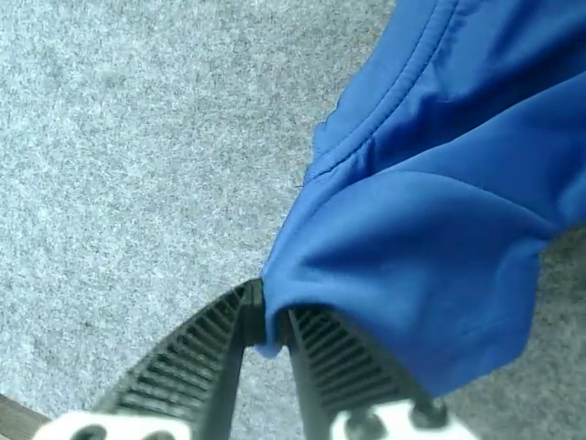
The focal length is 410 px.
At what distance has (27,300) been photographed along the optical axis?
28.7 cm

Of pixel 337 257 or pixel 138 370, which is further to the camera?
pixel 337 257

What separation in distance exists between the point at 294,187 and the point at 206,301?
8.8 cm

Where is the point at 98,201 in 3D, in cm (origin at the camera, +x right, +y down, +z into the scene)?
(-12.3, -1.3, 26.6)

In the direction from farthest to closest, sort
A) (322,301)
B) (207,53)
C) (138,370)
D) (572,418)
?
(207,53)
(572,418)
(322,301)
(138,370)

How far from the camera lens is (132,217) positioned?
0.852 ft

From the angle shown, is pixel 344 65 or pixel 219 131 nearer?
pixel 344 65

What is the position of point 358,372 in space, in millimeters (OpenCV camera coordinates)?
(15, 33, 91)

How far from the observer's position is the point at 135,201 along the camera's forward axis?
0.258 metres

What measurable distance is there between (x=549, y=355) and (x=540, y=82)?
0.129 m

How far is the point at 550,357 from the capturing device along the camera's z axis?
0.201 m

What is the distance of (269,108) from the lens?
231 millimetres

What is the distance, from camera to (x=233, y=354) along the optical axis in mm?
103

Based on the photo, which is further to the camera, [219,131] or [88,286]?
[88,286]

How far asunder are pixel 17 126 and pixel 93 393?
0.187 meters

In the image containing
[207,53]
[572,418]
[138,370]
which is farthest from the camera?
[207,53]

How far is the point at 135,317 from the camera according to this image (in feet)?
0.866

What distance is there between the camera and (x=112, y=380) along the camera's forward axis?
27.3 centimetres

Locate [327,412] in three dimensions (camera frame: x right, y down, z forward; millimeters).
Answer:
(7, 38, 82)

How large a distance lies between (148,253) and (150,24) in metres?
0.138

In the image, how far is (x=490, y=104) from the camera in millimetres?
164

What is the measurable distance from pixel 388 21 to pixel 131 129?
161mm

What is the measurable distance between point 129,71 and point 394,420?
249 mm
